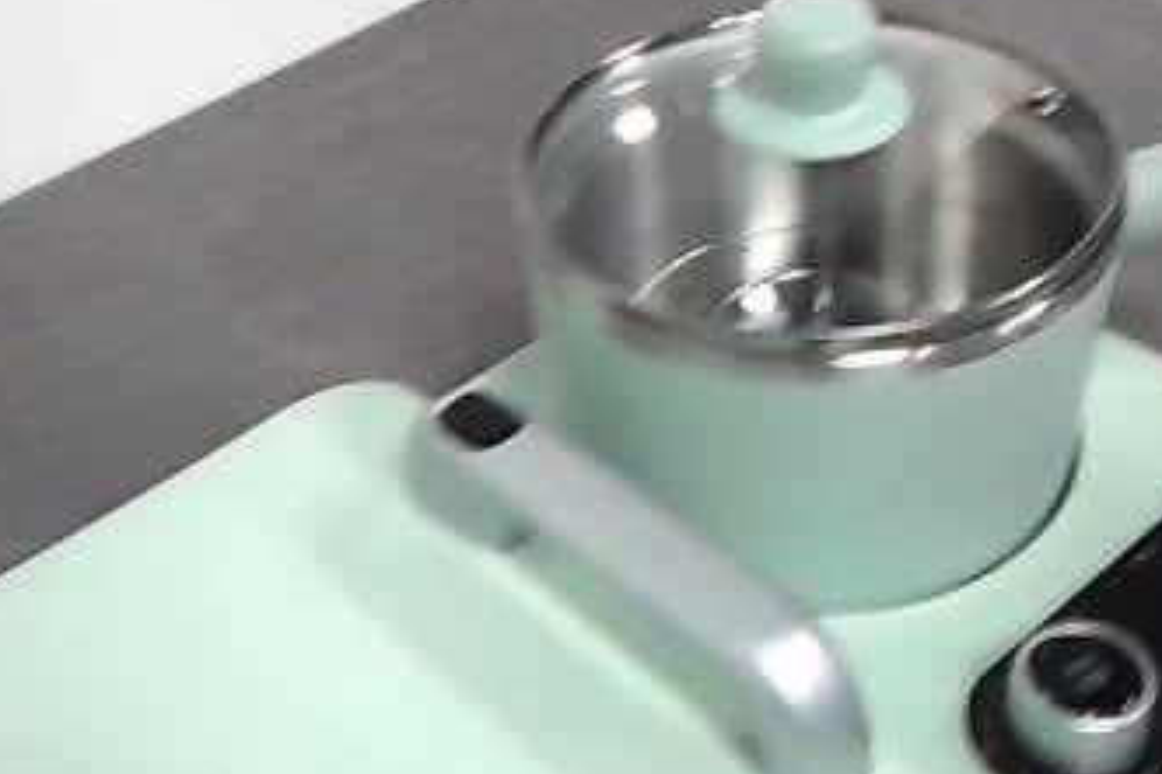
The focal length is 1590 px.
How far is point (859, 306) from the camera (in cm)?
47.7
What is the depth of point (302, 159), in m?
0.726
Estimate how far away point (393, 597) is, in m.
0.398
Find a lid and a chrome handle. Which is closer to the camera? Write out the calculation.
Lid: pixel (673, 162), depth ≈ 46.7 cm
Chrome handle: pixel (495, 478), depth ≈ 37.5 cm
Comparison: 37.5 < 46.7
Closer to the camera: chrome handle
